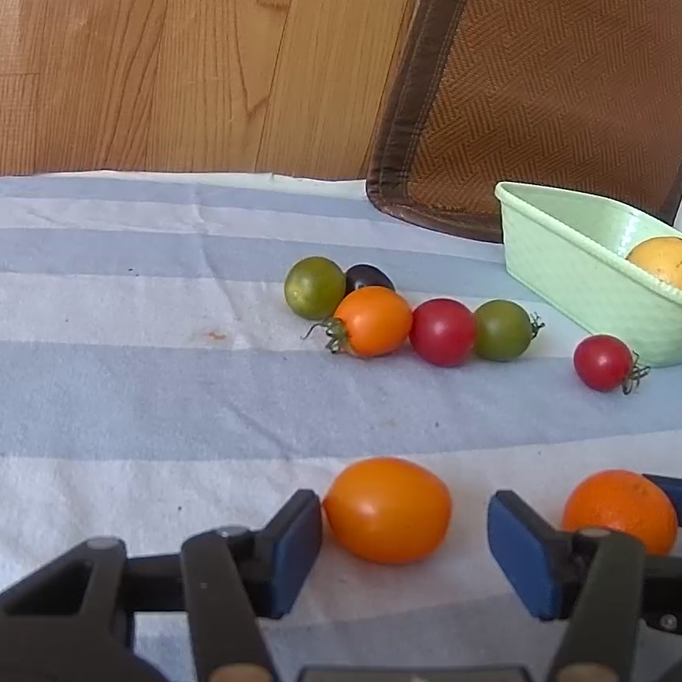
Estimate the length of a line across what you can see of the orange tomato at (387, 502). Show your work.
Physical size ≈ 3.0 cm
Opposite edges: (373, 563), (399, 458)
Size in the image = sqrt((399 - 373)^2 + (563 - 458)^2) = 108 px
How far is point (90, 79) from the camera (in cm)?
34.1
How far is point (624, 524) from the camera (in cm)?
16.8
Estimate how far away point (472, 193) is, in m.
0.511
